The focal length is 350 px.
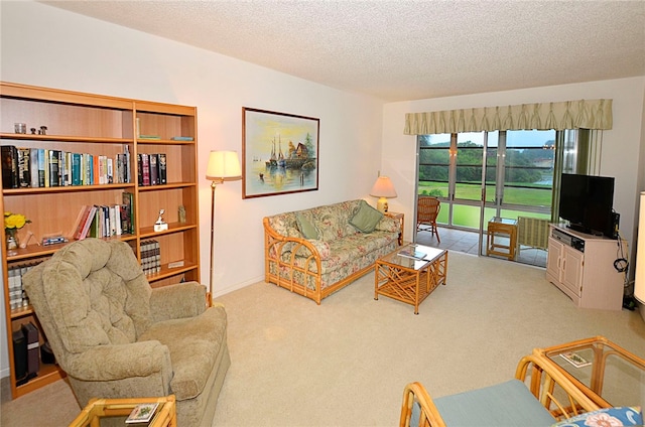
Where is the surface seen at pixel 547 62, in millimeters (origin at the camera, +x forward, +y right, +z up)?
(3895, 2509, 1678)

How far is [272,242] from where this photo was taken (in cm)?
440

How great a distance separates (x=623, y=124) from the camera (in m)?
4.66

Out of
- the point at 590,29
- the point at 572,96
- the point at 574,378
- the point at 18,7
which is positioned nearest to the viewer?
the point at 574,378

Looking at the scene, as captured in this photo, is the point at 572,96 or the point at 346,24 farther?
the point at 572,96

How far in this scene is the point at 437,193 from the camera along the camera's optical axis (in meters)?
7.35

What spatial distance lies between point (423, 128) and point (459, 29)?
336cm

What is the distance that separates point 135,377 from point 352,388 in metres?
1.44

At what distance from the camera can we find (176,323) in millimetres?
2453

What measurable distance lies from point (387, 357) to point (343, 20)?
9.04 feet

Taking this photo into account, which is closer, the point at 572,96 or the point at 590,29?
the point at 590,29

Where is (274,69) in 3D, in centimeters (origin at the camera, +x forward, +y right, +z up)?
(442, -60, 181)

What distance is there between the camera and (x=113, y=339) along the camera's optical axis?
205cm

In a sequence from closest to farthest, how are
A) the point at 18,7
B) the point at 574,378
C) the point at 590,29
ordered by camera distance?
the point at 574,378 → the point at 18,7 → the point at 590,29

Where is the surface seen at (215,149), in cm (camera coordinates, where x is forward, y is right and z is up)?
(386, -119, 71)

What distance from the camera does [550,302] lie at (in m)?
4.07

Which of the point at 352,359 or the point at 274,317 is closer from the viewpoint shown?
the point at 352,359

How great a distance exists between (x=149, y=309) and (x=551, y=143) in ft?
18.7

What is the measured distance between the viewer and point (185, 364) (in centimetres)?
194

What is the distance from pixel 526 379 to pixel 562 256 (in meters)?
2.44

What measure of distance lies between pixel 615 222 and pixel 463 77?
245 centimetres

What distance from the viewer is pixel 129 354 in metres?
1.80

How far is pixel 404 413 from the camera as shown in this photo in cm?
175
